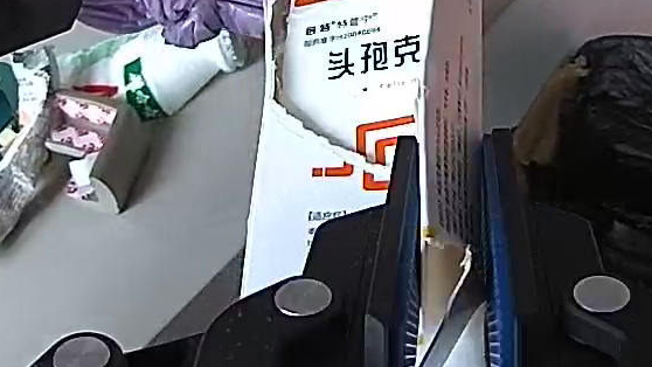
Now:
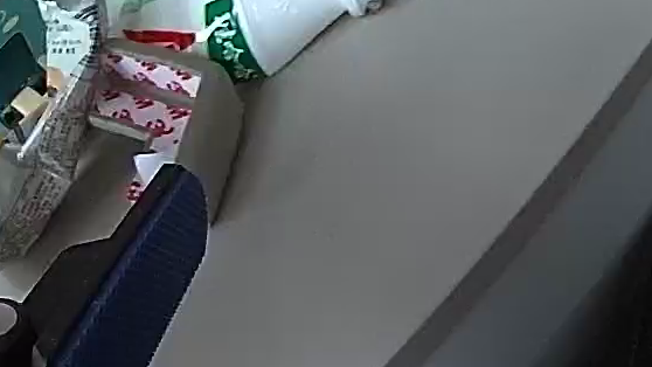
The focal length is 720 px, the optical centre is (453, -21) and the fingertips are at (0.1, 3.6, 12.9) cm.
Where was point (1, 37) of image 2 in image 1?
out of view
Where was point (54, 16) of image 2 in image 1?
[22, 75]
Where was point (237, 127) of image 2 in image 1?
[141, 150]
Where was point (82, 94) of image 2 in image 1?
[40, 126]
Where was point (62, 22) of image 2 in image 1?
[28, 79]
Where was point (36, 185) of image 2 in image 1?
[10, 190]
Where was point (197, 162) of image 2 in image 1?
[105, 172]
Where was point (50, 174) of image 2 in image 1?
[19, 183]
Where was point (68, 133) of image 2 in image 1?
[30, 153]
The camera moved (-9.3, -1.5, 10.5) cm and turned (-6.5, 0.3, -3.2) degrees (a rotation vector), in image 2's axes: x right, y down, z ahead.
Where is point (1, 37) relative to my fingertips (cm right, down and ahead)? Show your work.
In image 1: out of view, so can't triangulate
Depth ≈ 27.6 cm
Right of the camera ≈ -20.3 cm
Down from the camera ≈ 2.6 cm
From the fingertips = (right, down, depth) - fingertips = (-20.3, 2.6, 27.6) - (0.1, 3.6, 12.9) = (-20.4, -1.0, 14.7) cm
If I closed now, would that point be between the fingertips? no
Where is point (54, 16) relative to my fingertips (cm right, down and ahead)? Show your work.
In image 1: (22, 75)
Lens distortion: too large to triangulate
Depth ≈ 26.1 cm
Right of the camera ≈ -16.3 cm
Down from the camera ≈ 1.5 cm
From the fingertips = (right, down, depth) - fingertips = (-16.3, 1.5, 26.1) - (0.1, 3.6, 12.9) = (-16.4, -2.1, 13.2) cm
If I closed now, would that point be between the fingertips? no
